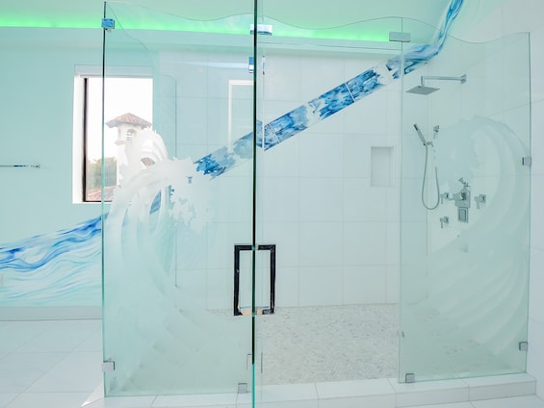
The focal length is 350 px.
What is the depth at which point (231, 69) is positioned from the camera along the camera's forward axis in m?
1.56

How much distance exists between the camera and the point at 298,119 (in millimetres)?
2870

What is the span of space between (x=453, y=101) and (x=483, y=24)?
0.71 m

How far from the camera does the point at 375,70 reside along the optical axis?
2.89 meters

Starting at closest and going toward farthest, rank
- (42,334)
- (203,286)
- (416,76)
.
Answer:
(203,286), (416,76), (42,334)

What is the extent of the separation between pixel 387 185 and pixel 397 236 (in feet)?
1.46

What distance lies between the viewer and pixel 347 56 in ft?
9.28

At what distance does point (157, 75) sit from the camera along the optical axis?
160 cm

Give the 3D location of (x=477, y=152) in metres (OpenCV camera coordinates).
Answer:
(1.11, -0.28, 1.86)

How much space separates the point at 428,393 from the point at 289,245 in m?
1.50

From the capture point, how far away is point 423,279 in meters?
1.81

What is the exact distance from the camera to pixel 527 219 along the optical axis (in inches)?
69.5

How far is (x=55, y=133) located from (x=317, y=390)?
8.91ft

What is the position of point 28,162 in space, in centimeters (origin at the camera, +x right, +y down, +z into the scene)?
(-193, -33, 288)

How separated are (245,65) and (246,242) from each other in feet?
2.55

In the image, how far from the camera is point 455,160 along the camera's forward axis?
1869 millimetres

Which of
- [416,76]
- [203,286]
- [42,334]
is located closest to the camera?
[203,286]

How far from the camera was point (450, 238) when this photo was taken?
188cm

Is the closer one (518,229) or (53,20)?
(518,229)

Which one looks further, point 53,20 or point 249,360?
point 53,20

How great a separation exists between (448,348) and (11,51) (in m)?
3.71

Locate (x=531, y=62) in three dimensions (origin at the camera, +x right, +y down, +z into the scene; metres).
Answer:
(1.30, -0.71, 1.70)

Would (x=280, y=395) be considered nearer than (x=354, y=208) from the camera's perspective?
Yes
